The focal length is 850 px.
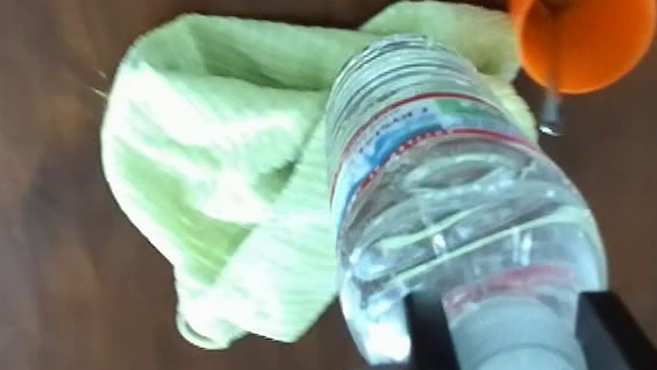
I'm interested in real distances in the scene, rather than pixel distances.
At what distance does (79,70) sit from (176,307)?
20.7cm

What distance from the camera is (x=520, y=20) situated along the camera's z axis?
481mm

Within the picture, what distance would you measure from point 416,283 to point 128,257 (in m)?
0.506

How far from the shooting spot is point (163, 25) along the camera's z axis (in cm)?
56.1

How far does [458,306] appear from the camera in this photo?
17.1 cm

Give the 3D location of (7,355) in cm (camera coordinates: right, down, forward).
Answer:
(-26.5, 14.2, 70.7)

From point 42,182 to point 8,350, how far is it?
17.3 cm

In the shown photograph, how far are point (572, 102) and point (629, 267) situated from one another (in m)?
0.161

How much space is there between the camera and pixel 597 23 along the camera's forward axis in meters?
0.498

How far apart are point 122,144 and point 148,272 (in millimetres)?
150

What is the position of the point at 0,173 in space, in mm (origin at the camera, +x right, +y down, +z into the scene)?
(-232, -7, 616)

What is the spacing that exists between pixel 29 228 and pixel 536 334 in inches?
21.56

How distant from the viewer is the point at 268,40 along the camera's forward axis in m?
0.553

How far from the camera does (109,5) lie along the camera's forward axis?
0.553 meters

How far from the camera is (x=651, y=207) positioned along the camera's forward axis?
635 millimetres

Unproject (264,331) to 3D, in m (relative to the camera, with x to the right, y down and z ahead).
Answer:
(-0.046, 0.106, 0.610)

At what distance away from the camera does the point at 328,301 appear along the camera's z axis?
612 millimetres

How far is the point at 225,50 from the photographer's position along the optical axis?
556 millimetres
